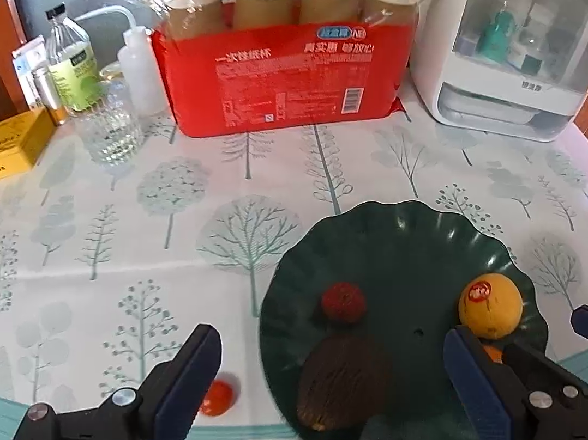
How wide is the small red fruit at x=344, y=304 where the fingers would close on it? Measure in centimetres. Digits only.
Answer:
3.5
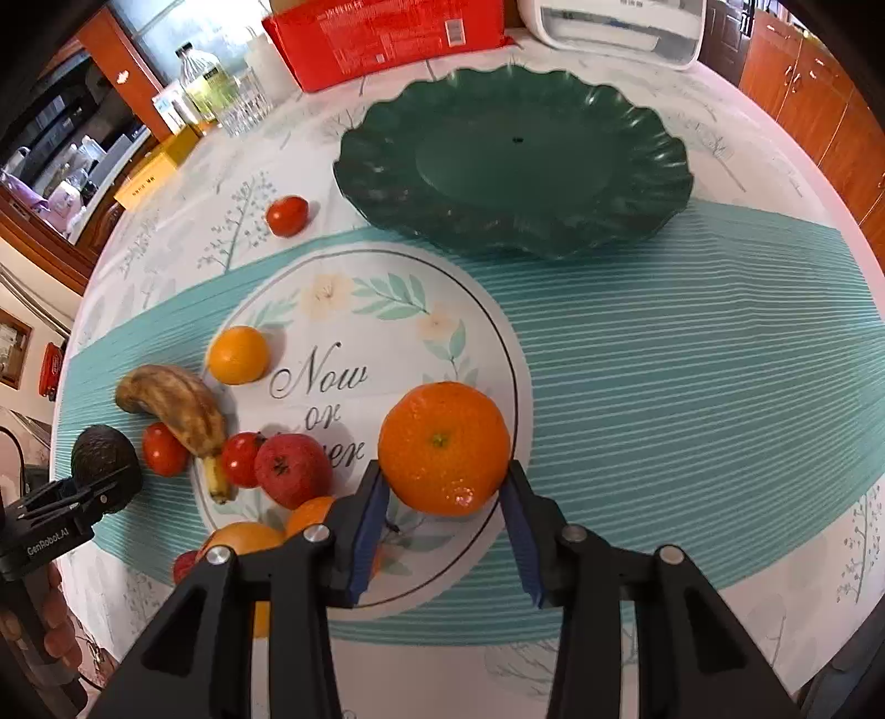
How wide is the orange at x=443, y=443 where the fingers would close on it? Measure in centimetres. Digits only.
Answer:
4.4
